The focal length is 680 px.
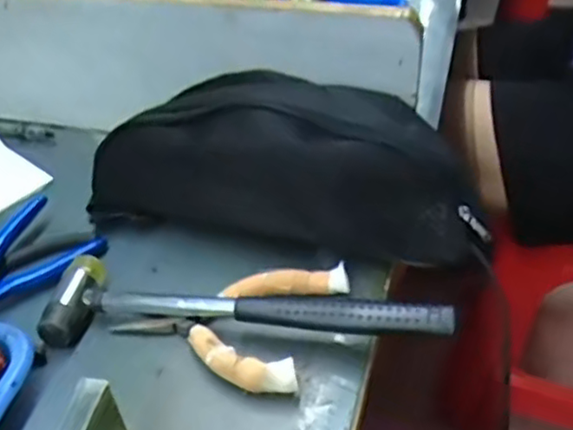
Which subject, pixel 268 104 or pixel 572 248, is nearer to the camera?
pixel 268 104

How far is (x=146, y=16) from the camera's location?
520 mm

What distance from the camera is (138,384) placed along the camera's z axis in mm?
394

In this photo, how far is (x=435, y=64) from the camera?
69.1 cm

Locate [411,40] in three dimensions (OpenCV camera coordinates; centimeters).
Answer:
(8.9, -12.4, 48.0)

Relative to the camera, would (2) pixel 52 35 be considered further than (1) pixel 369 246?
Yes

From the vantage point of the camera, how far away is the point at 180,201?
1.520 feet

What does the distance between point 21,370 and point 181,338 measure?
93 mm

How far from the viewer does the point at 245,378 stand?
0.38 m

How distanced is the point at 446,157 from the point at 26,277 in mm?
295

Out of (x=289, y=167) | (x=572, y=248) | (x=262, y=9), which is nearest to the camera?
(x=289, y=167)

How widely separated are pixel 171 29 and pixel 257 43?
0.07m

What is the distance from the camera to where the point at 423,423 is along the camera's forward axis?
111.6cm

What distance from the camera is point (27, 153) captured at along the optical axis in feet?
1.98

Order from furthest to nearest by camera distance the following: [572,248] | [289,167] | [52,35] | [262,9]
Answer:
[572,248], [52,35], [262,9], [289,167]

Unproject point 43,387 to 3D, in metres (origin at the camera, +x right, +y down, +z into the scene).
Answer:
(-0.143, 0.102, 0.396)

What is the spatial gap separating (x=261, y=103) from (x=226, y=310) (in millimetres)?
138

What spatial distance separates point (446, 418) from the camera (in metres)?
1.12

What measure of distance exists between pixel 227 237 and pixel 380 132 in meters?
0.13

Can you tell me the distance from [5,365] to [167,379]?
0.09 meters

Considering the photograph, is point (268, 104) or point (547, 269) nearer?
point (268, 104)

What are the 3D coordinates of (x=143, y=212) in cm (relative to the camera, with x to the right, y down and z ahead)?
(-10.3, -0.2, 48.7)

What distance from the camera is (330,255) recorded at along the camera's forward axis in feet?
1.50
